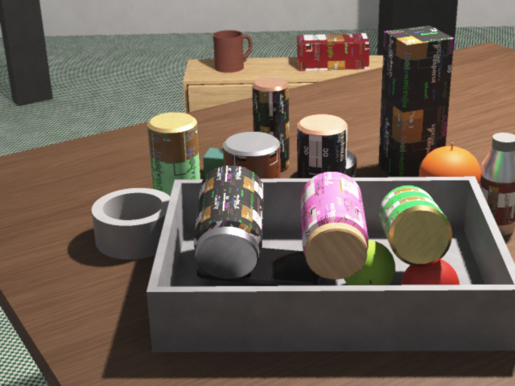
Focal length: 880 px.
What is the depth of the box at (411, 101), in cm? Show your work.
Actual span ~ 9.4 cm
Edge pixels: (381, 100), (448, 103)
Span in the image = sqrt((448 - 381)**2 + (103 - 100)**2) = 67 px
Depth = focal length * actual span / span in the image = 880 * 9.4 / 67 = 123.5 cm
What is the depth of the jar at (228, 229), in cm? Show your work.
Actual span ~ 13.5 cm
Edge pixels: (226, 278), (231, 166)
Span in the image = sqrt((231 - 226)**2 + (278 - 166)**2) = 112 px
Depth = focal length * actual span / span in the image = 880 * 13.5 / 112 = 106.1 cm
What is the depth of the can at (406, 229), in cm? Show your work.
Actual span ~ 6.2 cm
Edge pixels: (387, 239), (441, 212)
Span in the image = sqrt((441 - 387)**2 + (239 - 212)**2) = 60 px
Depth = focal length * actual span / span in the image = 880 * 6.2 / 60 = 90.9 cm
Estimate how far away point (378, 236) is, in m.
1.122
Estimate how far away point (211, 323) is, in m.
0.901
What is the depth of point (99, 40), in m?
4.162
